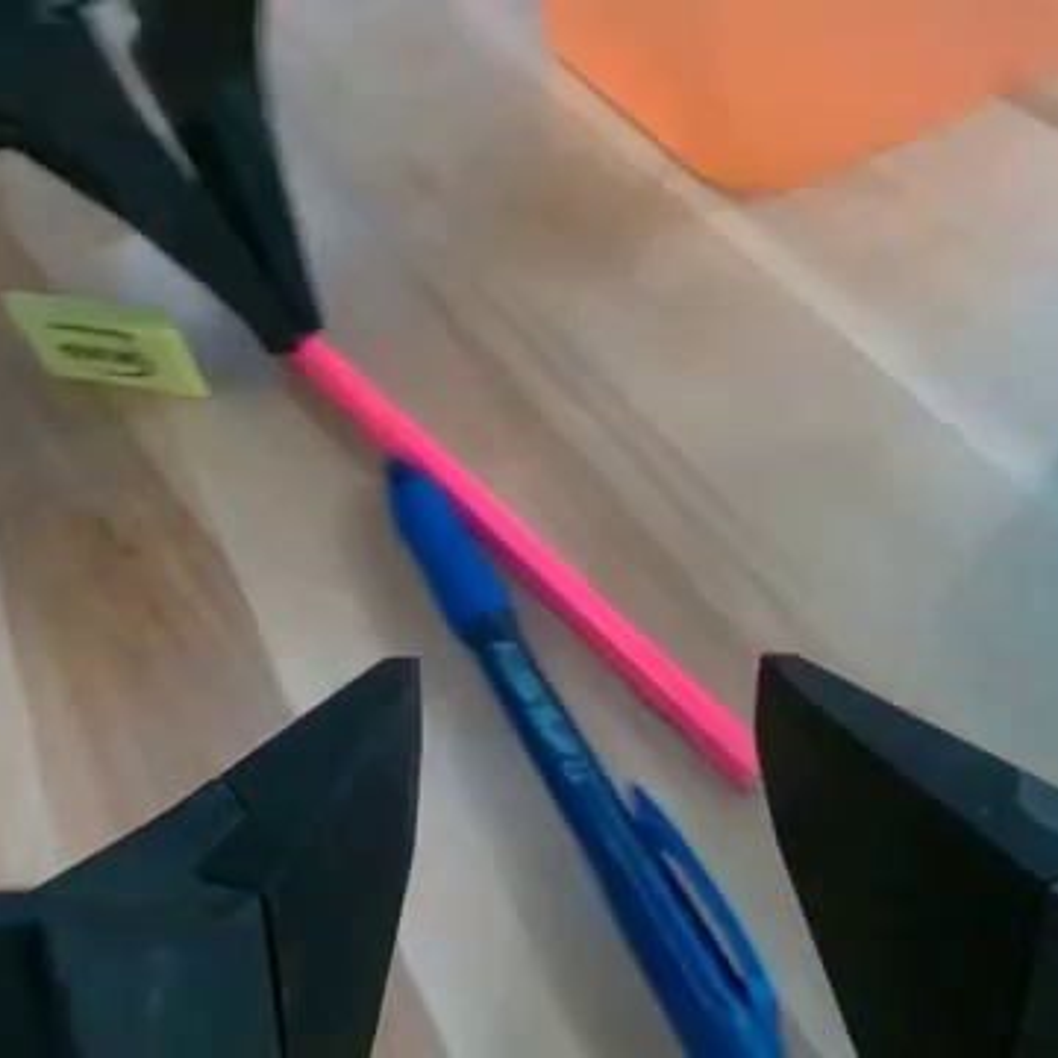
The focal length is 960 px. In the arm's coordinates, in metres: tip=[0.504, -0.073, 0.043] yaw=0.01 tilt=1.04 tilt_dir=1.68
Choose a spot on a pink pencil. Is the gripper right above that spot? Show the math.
Pink pencil: at (642, 662)
Going straight down, the gripper lands at: (625, 830)
Error right in the image ~ 0.004 m
Error up in the image ~ 0.029 m
Image right, in the arm's axes = (cos(yaw), sin(yaw)) = (cos(0.01), sin(0.01)) = (1.000, 0.010)
Image up, in the arm's axes = (-sin(yaw), cos(yaw)) = (-0.010, 1.000)
Move = error right * image right + error up * image up = 0.004 * (1.000, 0.010) + 0.029 * (-0.010, 1.000) = (0.004, 0.029) m
Goal = tip + move = (0.504, -0.073) + (0.004, 0.029) = (0.508, -0.044) m
Distance to move = sqrt(0.004**2 + 0.029**2) = 0.029 m
Lined up (within 0.02 m)? 0.029 >= 0.02, so no
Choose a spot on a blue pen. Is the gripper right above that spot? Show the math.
Blue pen: at (706, 974)
Going straight down, the gripper lands at: (625, 830)
Error right in the image ~ 0.009 m
Error up in the image ~ -0.020 m
Image right, in the arm's axes = (cos(yaw), sin(yaw)) = (cos(0.01), sin(0.01)) = (1.000, 0.010)
Image up, in the arm's axes = (-sin(yaw), cos(yaw)) = (-0.010, 1.000)
Move = error right * image right + error up * image up = 0.009 * (1.000, 0.010) + (-0.020) * (-0.010, 1.000) = (0.009, -0.020) m
Goal = tip + move = (0.504, -0.073) + (0.009, -0.020) = (0.513, -0.093) m
Distance to move = sqrt(0.009**2 + (-0.020)**2) = 0.022 m
Lined up (within 0.02 m)? 0.022 >= 0.02, so no
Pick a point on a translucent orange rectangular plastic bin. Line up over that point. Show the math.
Translucent orange rectangular plastic bin: at (771, 86)
Going straight down, the gripper lands at: (625, 830)
Error right in the image ~ 0.045 m
Error up in the image ~ 0.157 m
Image right, in the arm's axes = (cos(yaw), sin(yaw)) = (cos(0.01), sin(0.01)) = (1.000, 0.010)
Image up, in the arm's axes = (-sin(yaw), cos(yaw)) = (-0.010, 1.000)
Move = error right * image right + error up * image up = 0.045 * (1.000, 0.010) + 0.157 * (-0.010, 1.000) = (0.043, 0.157) m
Goal = tip + move = (0.504, -0.073) + (0.043, 0.157) = (0.547, 0.084) m
Distance to move = sqrt(0.043**2 + 0.157**2) = 0.163 m
Lined up already (within 0.02 m)? 0.163 >= 0.02, so no
